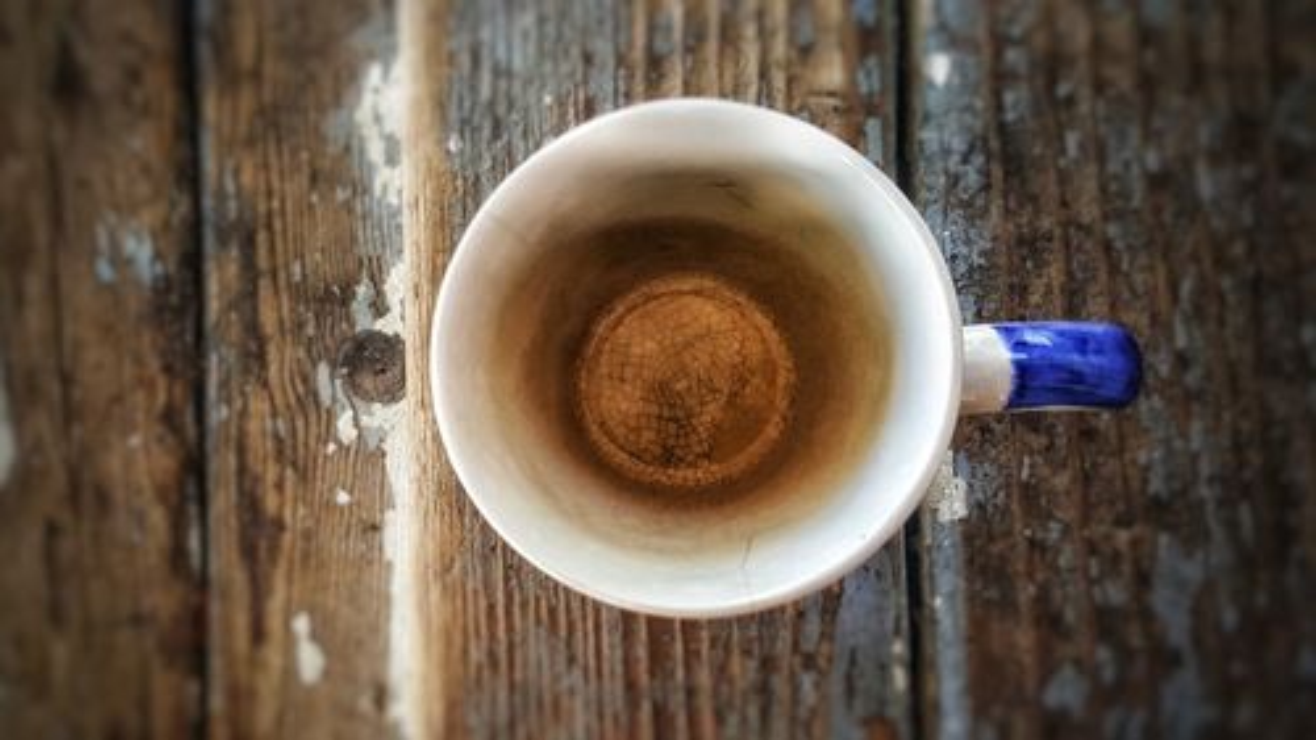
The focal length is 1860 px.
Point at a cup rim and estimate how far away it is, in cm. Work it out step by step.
Position in the image: (733, 599)
Endpoints: (511, 172), (880, 546)
Size in the image = √((880 - 511)² + (546 - 172)²) = 525 px
Actual size ≈ 8.2 cm
Depth = focal length × actual size / size in the image = 1860 × 8.2 / 525 = 29.1 cm
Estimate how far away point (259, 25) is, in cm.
35.4
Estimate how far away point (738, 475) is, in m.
0.342
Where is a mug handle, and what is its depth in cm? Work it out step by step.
Position in the image: (1048, 367)
Endpoints: (964, 370), (1140, 364)
Size in the image = √((1140 - 964)² + (370 - 364)²) = 176 px
Actual size ≈ 2.8 cm
Depth = focal length × actual size / size in the image = 1860 × 2.8 / 176 = 29.6 cm
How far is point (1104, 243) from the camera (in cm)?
34.9
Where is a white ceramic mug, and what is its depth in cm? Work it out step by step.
Position in the image: (798, 512)
Endpoints: (430, 348), (1135, 375)
Size in the image = √((1135 - 430)² + (375 - 348)²) = 706 px
Actual size ≈ 11.7 cm
Depth = focal length × actual size / size in the image = 1860 × 11.7 / 706 = 30.8 cm
